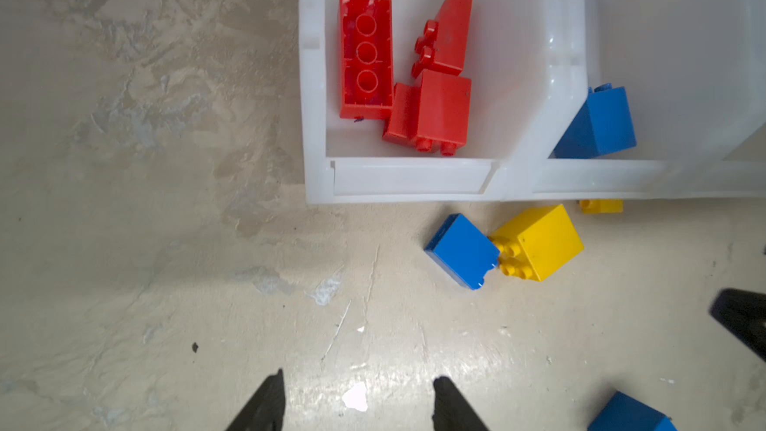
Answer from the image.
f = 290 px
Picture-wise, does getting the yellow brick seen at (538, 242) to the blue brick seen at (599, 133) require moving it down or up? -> Up.
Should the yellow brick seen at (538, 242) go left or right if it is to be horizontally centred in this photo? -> Left.
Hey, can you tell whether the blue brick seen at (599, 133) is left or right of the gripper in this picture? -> Right.
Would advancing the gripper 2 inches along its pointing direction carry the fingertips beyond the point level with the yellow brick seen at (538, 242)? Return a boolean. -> False
